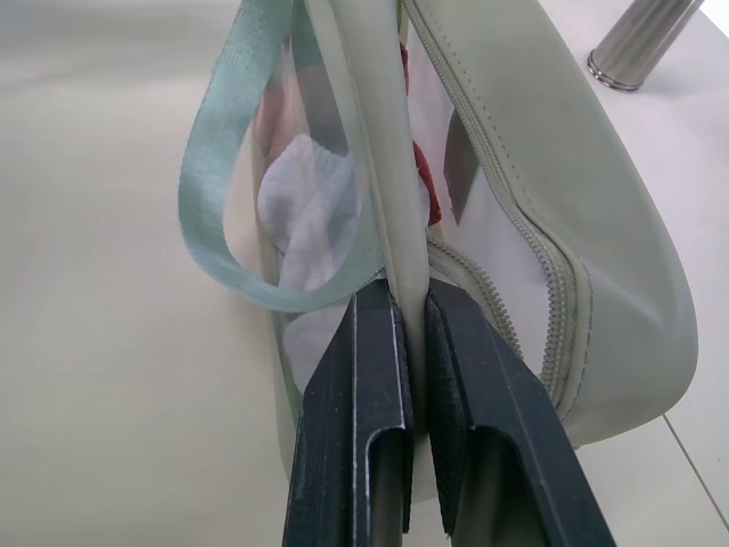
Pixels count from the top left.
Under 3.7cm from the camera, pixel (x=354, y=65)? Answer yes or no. no
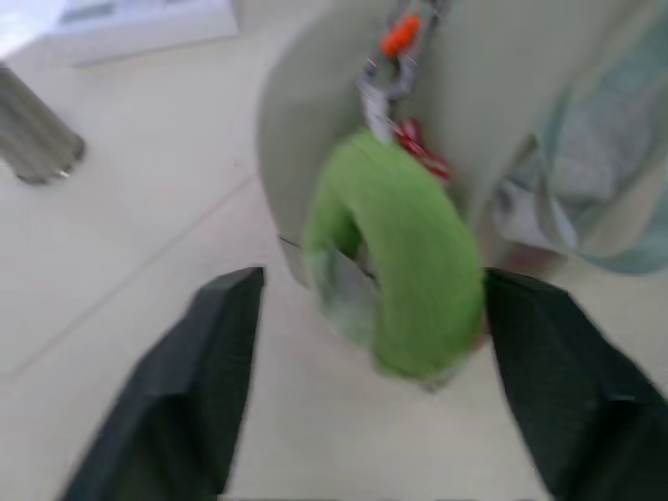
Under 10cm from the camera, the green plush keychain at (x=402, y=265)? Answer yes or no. yes
